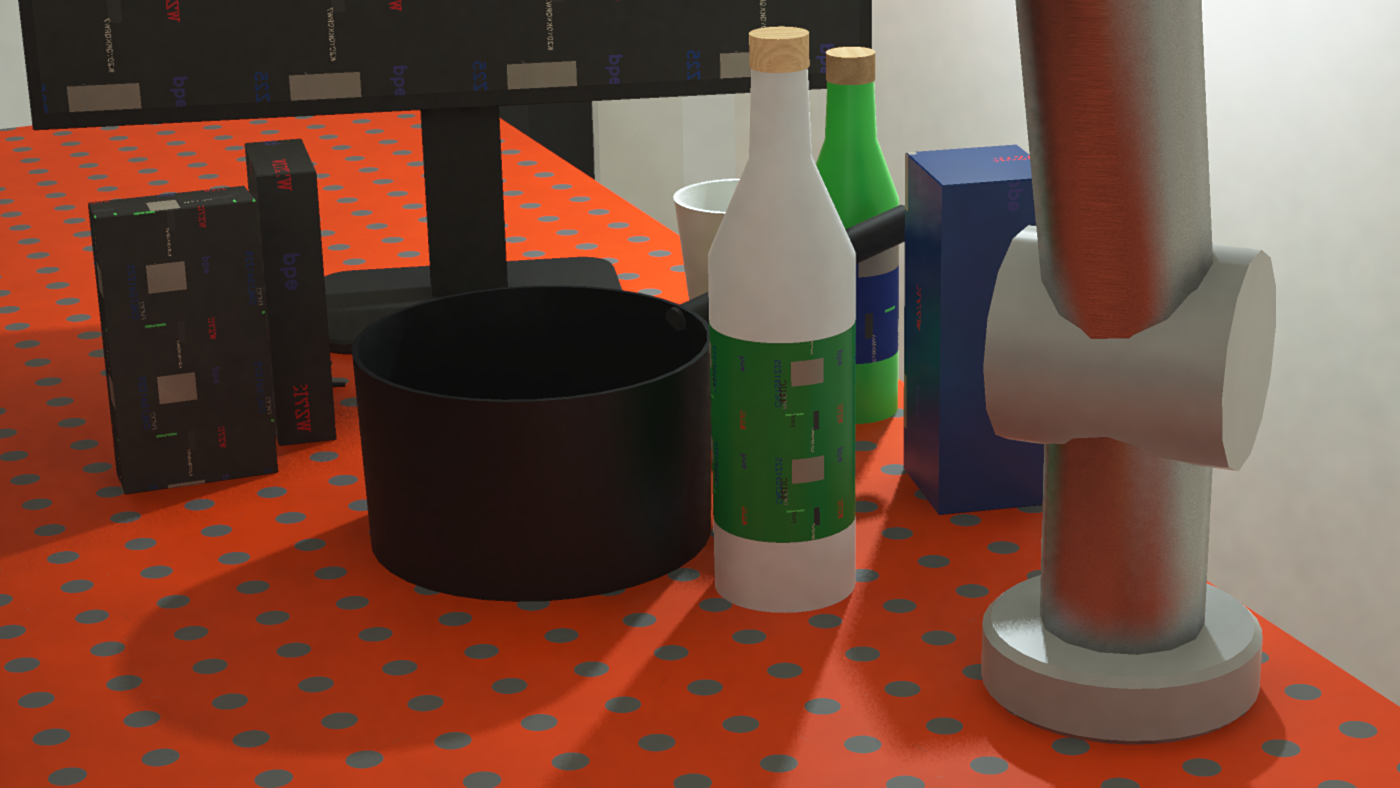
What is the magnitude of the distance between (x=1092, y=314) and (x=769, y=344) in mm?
205

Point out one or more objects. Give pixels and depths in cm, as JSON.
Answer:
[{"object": "box", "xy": [293, 289], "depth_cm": 155.9}, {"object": "pot", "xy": [548, 459], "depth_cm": 133.4}]

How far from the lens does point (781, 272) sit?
4.199ft

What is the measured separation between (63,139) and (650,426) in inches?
45.82

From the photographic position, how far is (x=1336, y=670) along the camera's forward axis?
1266 mm

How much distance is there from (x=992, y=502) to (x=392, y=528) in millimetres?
345

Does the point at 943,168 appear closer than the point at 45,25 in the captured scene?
Yes

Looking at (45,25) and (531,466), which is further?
(45,25)

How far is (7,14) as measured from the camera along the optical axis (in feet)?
12.41

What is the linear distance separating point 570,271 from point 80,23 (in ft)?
1.30

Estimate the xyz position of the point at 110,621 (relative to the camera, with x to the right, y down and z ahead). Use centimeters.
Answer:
(-31.2, 12.0, 135.1)

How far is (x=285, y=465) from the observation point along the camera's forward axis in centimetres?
155.9

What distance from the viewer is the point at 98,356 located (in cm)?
176.1

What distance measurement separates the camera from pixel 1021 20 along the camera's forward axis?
108.3 centimetres

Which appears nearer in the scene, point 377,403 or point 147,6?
point 377,403

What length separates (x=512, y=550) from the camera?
53.25 inches

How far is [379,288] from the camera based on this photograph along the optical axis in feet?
6.10

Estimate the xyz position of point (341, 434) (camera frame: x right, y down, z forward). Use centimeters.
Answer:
(-22.6, 2.6, 160.7)
